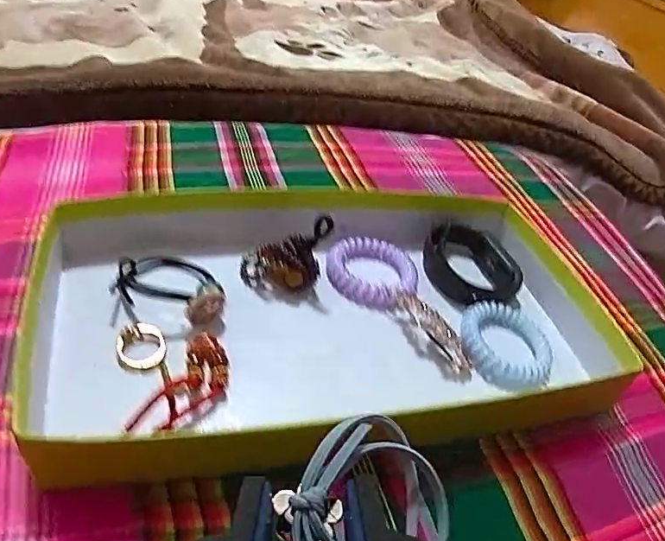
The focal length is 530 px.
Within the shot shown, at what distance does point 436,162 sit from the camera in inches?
17.30

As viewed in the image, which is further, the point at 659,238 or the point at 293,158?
the point at 659,238

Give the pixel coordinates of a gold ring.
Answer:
(139, 346)

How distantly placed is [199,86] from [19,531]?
0.48 meters

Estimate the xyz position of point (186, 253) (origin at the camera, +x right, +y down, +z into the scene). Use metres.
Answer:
(-0.078, -0.010, 0.279)

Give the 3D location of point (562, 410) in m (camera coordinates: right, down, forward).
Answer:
(0.110, 0.063, 0.229)

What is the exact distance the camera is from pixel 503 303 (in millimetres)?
296

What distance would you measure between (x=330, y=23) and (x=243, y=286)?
3.534 feet

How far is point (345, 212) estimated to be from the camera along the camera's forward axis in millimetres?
310

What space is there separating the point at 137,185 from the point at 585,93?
1.02 metres

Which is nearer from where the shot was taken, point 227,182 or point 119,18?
point 227,182

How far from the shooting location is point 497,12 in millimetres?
1434

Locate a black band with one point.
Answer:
(474,263)

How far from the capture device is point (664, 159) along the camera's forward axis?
30.25 inches

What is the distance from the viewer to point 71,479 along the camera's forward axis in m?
0.16

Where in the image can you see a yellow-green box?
(308, 437)

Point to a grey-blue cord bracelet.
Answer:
(383,479)

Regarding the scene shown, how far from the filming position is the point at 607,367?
25.7cm

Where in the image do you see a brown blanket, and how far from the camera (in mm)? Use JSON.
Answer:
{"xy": [185, 38], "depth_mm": 845}

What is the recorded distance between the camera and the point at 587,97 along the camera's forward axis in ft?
3.12

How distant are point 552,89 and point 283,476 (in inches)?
43.19

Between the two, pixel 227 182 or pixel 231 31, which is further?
pixel 231 31

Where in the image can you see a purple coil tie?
[372, 267]
